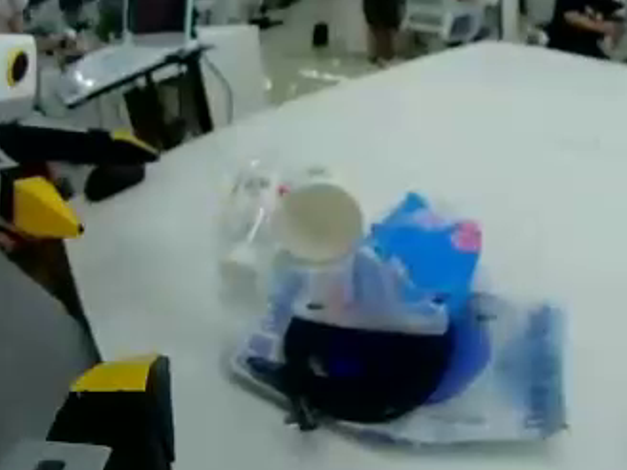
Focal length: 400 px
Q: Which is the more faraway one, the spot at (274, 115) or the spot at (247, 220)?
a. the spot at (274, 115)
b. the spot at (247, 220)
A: a
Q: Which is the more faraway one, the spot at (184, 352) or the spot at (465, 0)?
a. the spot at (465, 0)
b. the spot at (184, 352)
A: a
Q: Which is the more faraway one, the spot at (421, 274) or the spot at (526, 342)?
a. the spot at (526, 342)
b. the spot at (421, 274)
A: b
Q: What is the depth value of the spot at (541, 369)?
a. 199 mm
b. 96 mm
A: a
